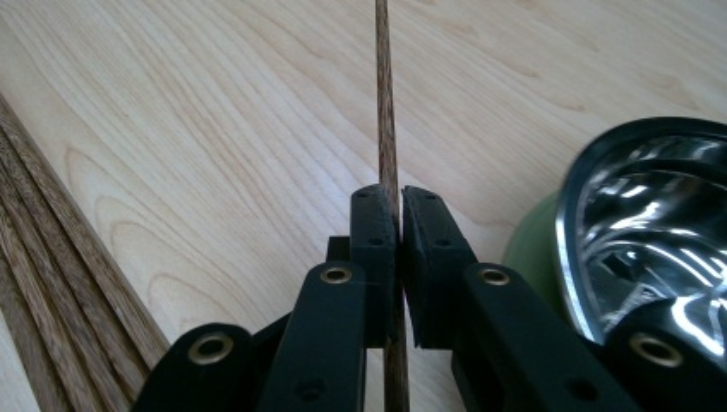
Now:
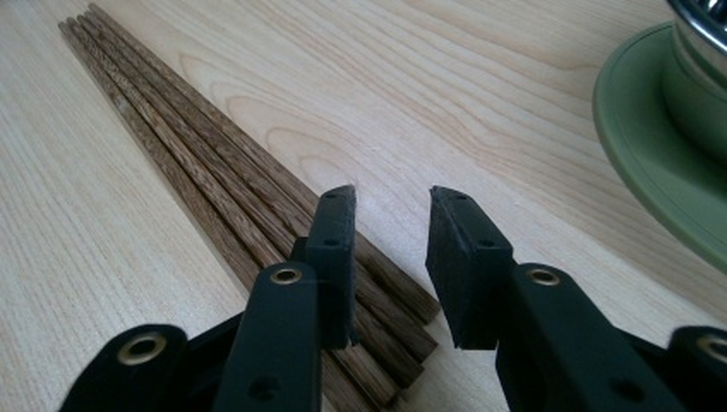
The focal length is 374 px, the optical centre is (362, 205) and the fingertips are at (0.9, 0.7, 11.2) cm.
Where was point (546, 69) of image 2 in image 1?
[462, 221]
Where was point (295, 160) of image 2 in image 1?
[177, 323]
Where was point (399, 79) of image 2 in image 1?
[309, 218]
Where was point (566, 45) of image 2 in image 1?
[488, 191]
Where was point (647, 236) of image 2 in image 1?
out of view
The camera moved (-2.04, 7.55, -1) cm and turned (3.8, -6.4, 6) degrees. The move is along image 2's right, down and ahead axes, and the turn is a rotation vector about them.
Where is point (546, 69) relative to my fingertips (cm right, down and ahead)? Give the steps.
Match in image 1: (462, 221)
Lens distortion: small
Corrected for the turn = (462, 221) rotated by (-3.8, 6.4, -6) degrees = (511, 234)
Disparity in y = 234 − 69 = 165 px
Pixels from centre = 234 − 205 = 29 px
Depth = (focal length × move down − pixels from centre × move ahead) / disparity = (374 × 7.55 − 29 × (-1)) / 165 = (2823.7 − (-29)) / 165 = 2852.7 / 165 = 17.3 cm
Right of the camera = (x − centre x) × depth / focal length = (546 − 362) × 17.3 / 374 = 8.5 cm
Down from the camera = (y − centre y) × depth / focal length = (69 − 205) × 17.3 / 374 = -6.3 cm
From the fingertips = (right, down, depth) − fingertips = (8.5, -6.3, 17.3) − (0.9, 0.7, 11.2) = (7.6, -7.0, 6.1) cm
Between the fingers? no
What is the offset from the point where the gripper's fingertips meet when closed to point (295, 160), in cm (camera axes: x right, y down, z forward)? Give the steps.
Match in image 1: (177, 323)
Lens distortion: small
Corrected for the turn = (177, 323) rotated by (-3.8, 6.4, -6) degrees = (237, 361)
Disparity in y = 361 − 160 = 201 px
Pixels from centre = 361 − 205 = 156 px
Depth = (focal length × move down − pixels from centre × move ahead) / disparity = (374 × 7.55 − 156 × (-1)) / 201 = (2823.7 − (-156)) / 201 = 2979.7 / 201 = 14.8 cm
Right of the camera = (x − centre x) × depth / focal length = (295 − 362) × 14.8 / 374 = -2.7 cm
Down from the camera = (y − centre y) × depth / focal length = (160 − 205) × 14.8 / 374 = -1.8 cm
From the fingertips = (right, down, depth) − fingertips = (-2.7, -1.8, 14.8) − (0.9, 0.7, 11.2) = (-3.6, -2.5, 3.6) cm
Between the fingers? no
